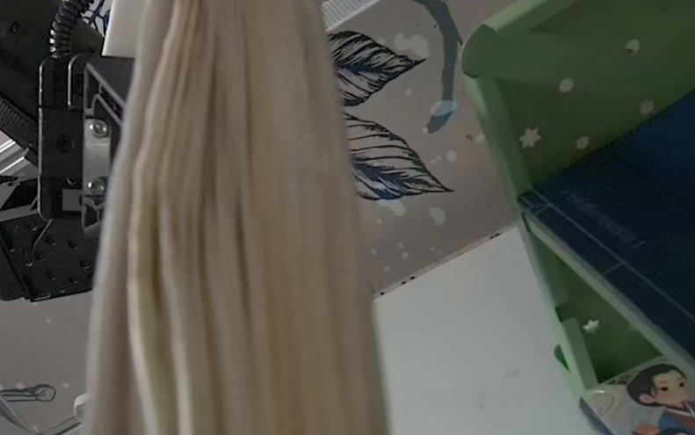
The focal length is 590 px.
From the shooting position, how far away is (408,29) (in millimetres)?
702

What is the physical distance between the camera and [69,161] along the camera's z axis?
0.799 feet

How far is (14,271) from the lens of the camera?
12.47 inches

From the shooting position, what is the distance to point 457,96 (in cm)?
74.9

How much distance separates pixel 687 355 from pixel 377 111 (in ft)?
1.818

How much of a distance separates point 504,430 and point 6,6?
494 millimetres

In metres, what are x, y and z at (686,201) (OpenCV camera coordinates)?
(0.120, -0.004, 0.253)

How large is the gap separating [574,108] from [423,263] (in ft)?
1.784

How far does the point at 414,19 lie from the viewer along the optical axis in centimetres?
69.8

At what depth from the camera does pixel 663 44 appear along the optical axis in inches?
11.84

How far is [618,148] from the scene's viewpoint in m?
0.300

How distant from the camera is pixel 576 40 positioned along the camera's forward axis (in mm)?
287

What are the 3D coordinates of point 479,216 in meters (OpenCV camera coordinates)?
(0.158, 0.001, 0.826)

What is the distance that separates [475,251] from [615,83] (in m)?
0.455

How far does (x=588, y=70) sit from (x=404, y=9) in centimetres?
42.7

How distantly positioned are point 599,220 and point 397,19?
47.6 cm

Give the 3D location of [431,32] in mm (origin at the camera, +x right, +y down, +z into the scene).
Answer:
(84, -191, 709)

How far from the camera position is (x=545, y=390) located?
56.9cm
